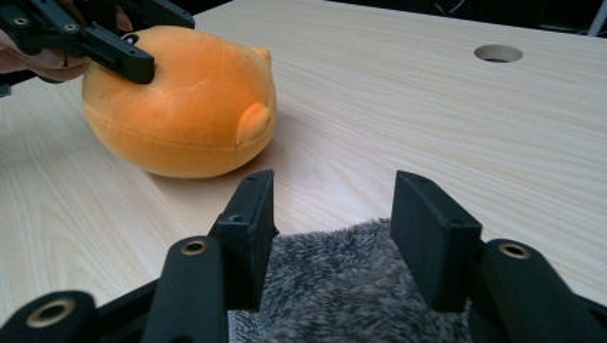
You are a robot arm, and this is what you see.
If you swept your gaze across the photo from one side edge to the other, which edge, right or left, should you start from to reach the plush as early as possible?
Left.
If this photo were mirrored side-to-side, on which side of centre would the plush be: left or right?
Right.
